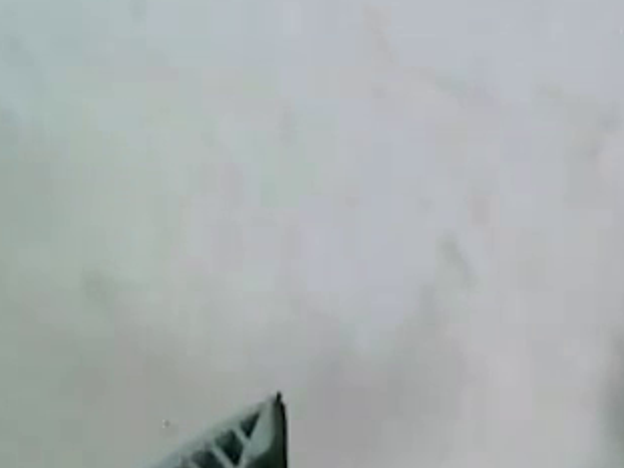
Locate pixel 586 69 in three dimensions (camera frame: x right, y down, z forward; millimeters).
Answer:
(60, -36, 196)

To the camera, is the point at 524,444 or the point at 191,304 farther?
the point at 191,304

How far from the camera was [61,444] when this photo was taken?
18.8cm

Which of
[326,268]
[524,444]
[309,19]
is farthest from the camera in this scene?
[309,19]

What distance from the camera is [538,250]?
18.3 cm

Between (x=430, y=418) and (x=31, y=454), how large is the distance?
0.271 feet

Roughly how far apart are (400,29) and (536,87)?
34 mm

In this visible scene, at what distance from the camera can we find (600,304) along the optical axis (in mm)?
177

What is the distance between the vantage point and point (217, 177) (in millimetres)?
204

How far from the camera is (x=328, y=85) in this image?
20.7 cm

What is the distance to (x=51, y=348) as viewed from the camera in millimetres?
196

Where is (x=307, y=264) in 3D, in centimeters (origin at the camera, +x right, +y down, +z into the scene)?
(-0.1, 0.6, 19.2)

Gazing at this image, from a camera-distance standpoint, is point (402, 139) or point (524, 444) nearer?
point (524, 444)

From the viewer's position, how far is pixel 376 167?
0.20m

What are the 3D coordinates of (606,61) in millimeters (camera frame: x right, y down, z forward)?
(64, -37, 196)

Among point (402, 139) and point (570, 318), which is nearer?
point (570, 318)

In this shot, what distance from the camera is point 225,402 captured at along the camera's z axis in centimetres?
18.4

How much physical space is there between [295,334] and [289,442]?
0.87 inches

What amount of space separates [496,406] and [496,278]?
1.03 inches

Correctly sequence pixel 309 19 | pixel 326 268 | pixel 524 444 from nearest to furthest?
pixel 524 444, pixel 326 268, pixel 309 19

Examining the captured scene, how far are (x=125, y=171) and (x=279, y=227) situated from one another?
0.131ft

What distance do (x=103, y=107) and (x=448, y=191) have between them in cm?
8.4

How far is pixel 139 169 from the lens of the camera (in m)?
0.21
